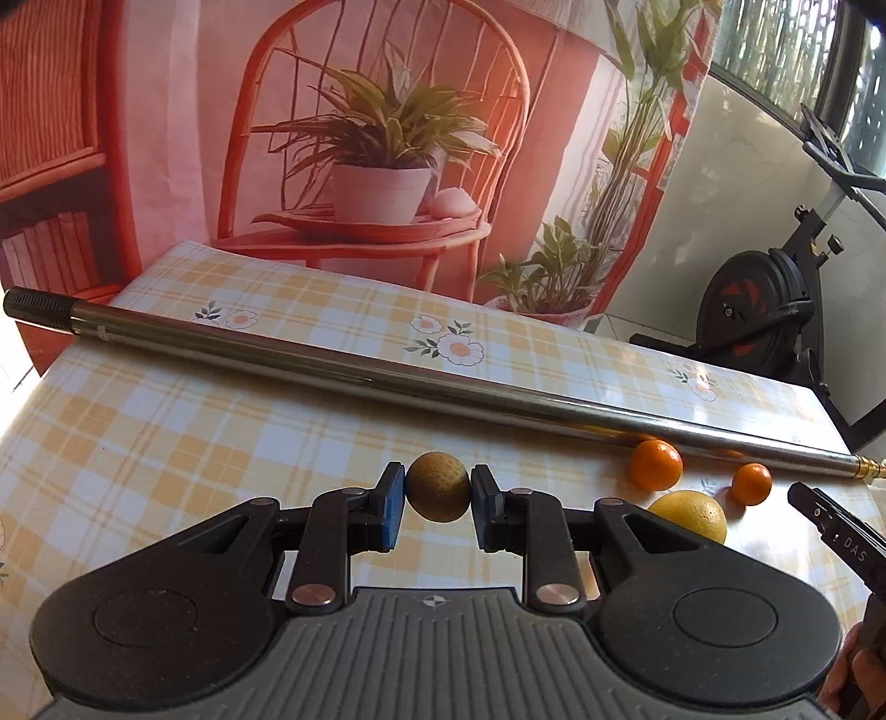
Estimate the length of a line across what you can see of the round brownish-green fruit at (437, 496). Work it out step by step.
Actual size ≈ 2.4 cm
Edges: (437, 452), (437, 522)
Size in the image = 522 − 452 = 70 px
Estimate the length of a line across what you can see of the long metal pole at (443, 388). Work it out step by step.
Actual size ≈ 2.5 cm
Edges: (439, 412), (447, 373)
Size in the image = √((447 − 439)² + (412 − 373)²) = 40 px
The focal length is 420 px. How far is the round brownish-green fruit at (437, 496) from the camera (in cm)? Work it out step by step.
Depth = focal length × actual size / size in the image = 420 × 2.4 / 70 = 14.4 cm
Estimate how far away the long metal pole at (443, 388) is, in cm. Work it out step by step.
Depth = focal length × actual size / size in the image = 420 × 2.5 / 40 = 26.2 cm
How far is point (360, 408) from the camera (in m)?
0.27
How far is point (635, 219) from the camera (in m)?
0.81
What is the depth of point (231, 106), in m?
0.34
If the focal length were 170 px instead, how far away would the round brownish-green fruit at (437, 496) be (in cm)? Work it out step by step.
Depth = focal length × actual size / size in the image = 170 × 2.4 / 70 = 5.8 cm
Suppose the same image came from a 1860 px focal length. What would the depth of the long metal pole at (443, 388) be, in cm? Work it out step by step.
Depth = focal length × actual size / size in the image = 1860 × 2.5 / 40 = 116.2 cm
